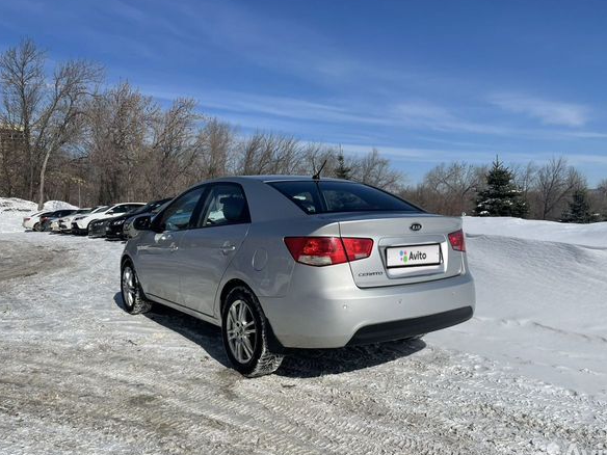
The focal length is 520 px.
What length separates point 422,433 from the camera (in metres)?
3.06

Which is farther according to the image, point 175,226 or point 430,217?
point 175,226

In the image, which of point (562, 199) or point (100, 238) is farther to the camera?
point (562, 199)

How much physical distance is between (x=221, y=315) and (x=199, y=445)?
1.45 metres

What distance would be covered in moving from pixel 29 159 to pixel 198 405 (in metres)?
55.8

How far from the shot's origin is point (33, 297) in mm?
7415

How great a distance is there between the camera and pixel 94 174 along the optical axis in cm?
4953

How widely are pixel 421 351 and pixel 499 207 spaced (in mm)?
38677

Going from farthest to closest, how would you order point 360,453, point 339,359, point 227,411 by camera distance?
point 339,359 → point 227,411 → point 360,453

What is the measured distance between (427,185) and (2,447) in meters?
76.9

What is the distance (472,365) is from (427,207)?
209 feet

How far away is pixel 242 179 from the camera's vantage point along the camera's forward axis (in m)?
4.55

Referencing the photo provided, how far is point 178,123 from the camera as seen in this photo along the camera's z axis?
47557 millimetres

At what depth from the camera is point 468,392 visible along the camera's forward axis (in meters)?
3.69

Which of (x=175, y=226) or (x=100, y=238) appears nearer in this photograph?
(x=175, y=226)

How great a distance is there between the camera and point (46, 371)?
13.8ft

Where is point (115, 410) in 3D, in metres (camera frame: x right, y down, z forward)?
(-1.23, 1.21, 3.41)

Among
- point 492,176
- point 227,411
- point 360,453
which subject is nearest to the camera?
point 360,453

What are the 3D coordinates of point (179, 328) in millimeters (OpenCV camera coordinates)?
(-1339, 1093, 5594)

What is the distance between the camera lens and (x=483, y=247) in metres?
6.87

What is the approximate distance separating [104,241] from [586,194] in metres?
48.4

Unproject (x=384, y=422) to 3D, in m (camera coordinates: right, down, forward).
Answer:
(0.51, 1.22, 3.23)

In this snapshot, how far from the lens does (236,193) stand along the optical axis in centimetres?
448
